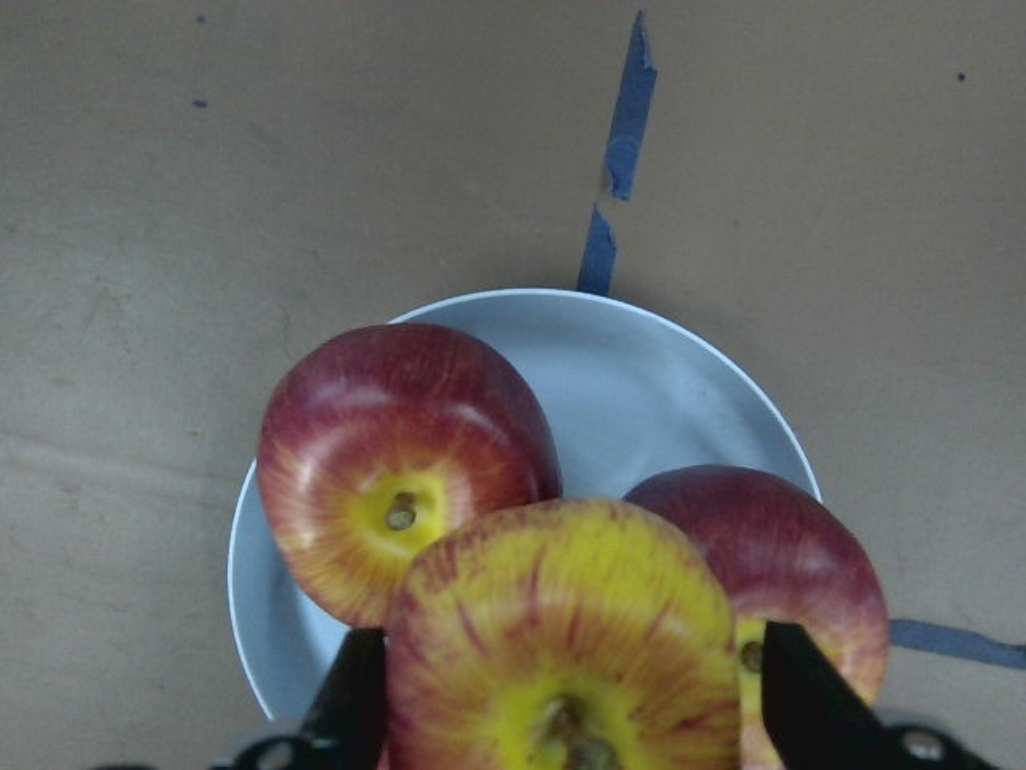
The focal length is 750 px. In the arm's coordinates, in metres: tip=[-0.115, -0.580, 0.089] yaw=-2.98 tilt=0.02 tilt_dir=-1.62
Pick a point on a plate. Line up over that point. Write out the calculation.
Plate: pixel (642, 377)
Going straight down, the gripper lands at: (571, 653)
Offset right in the picture ≈ 0.028 m
Offset up in the picture ≈ 0.053 m
Picture right, in the arm's axes = (cos(yaw), sin(yaw)) = (cos(-2.98), sin(-2.98)) = (-0.987, -0.161)
Picture up, in the arm's axes = (-sin(yaw), cos(yaw)) = (0.161, -0.987)
Move = offset right * picture right + offset up * picture up = 0.028 * (-0.987, -0.161) + 0.053 * (0.161, -0.987) = (-0.019, -0.057) m
Goal = tip + move = (-0.115, -0.580) + (-0.019, -0.057) = (-0.134, -0.637) m
Distance to move = sqrt((-0.019)^2 + (-0.057)^2) = 0.060 m
Lined up to begin with (within 0.02 m)? 0.060 >= 0.02, so no
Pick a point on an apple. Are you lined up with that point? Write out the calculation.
Apple: pixel (561, 620)
Going straight down, the gripper lands at: (571, 653)
Offset right in the picture ≈ -0.003 m
Offset up in the picture ≈ 0.024 m
Picture right, in the arm's axes = (cos(yaw), sin(yaw)) = (cos(-2.98), sin(-2.98)) = (-0.987, -0.161)
Picture up, in the arm's axes = (-sin(yaw), cos(yaw)) = (0.161, -0.987)
Move = offset right * picture right + offset up * picture up = -0.003 * (-0.987, -0.161) + 0.024 * (0.161, -0.987) = (0.007, -0.023) m
Goal = tip + move = (-0.115, -0.580) + (0.007, -0.023) = (-0.108, -0.603) m
Distance to move = sqrt(0.007^2 + (-0.023)^2) = 0.024 m
Lined up (within 0.02 m)? 0.024 >= 0.02, so no
